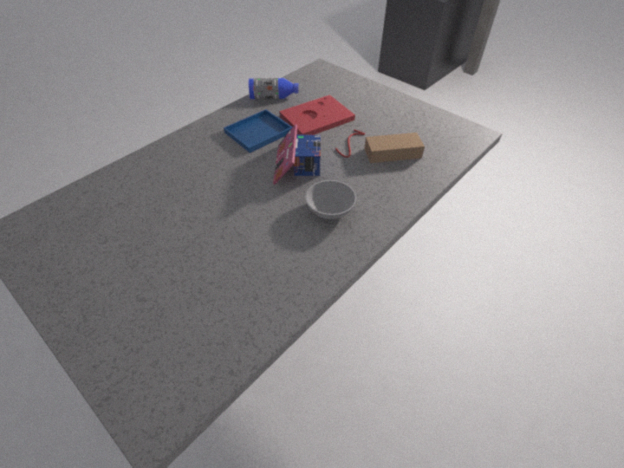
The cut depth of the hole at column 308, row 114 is 0.9 centimeters.
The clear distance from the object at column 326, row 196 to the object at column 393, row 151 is 14.1 centimeters.
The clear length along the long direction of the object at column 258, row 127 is 13.9 centimeters.
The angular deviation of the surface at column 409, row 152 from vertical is 0 degrees.
